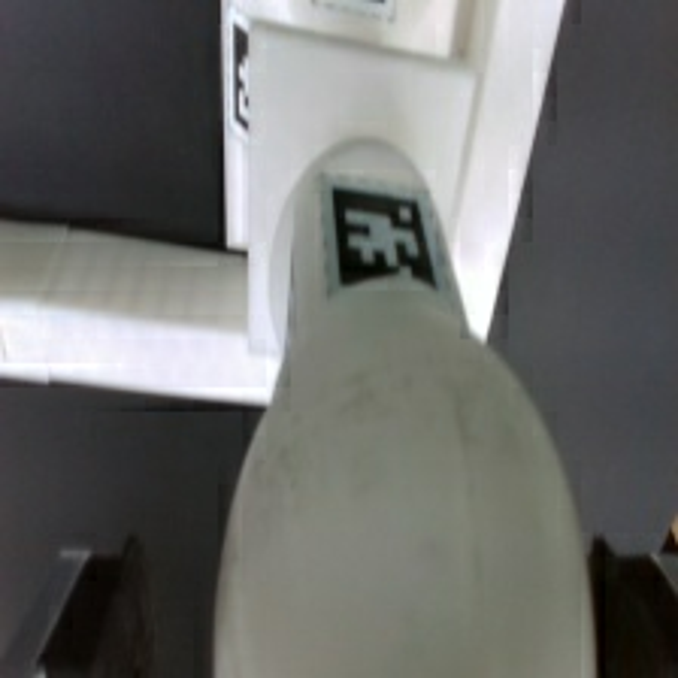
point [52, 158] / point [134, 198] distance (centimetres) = 3.1
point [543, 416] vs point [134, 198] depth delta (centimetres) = 5.4
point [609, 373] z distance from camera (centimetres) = 24.2
